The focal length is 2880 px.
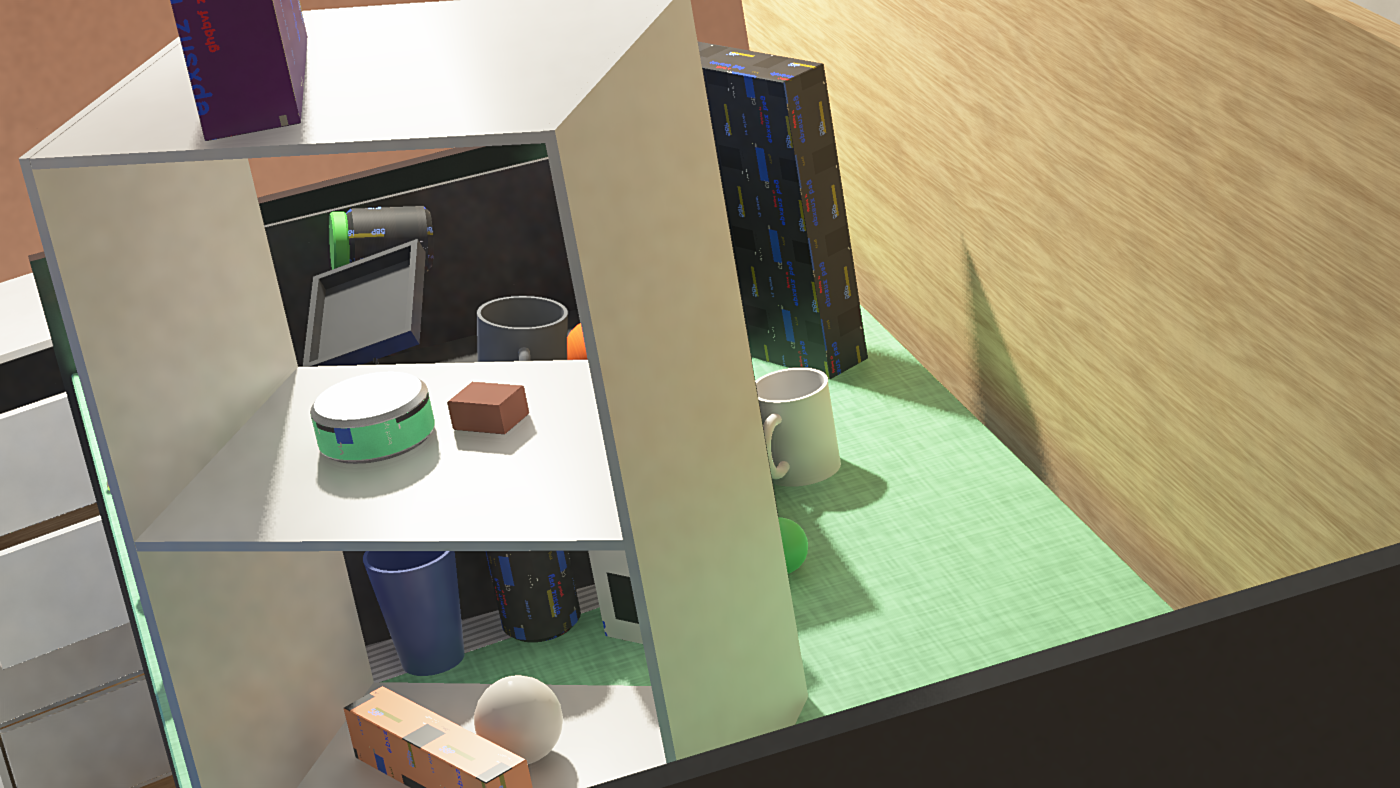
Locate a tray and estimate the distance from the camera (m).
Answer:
(366, 308), 2.741 m

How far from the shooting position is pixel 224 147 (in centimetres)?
181.2

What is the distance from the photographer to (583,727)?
7.235ft

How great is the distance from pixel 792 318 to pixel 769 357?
66 mm

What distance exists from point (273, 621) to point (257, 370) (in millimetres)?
189

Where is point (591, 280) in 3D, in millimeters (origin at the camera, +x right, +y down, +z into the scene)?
(-67, -70, 1791)

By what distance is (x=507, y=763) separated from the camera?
208.5cm

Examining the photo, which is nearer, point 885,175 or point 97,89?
point 885,175

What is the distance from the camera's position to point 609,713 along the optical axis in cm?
221.8

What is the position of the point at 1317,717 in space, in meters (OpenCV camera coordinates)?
(0.319, 0.167, 1.490)

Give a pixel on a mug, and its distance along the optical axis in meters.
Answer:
(798,426), 2.512 meters

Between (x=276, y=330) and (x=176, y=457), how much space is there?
0.592 ft

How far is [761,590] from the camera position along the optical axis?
2.10 metres

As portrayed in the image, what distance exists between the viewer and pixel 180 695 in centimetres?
202.8

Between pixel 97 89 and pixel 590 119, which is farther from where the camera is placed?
pixel 97 89

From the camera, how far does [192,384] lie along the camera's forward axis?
205.3 cm

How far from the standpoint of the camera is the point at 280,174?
216.45 inches

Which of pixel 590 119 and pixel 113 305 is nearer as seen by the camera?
pixel 590 119

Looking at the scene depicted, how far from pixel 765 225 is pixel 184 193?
78.7 cm
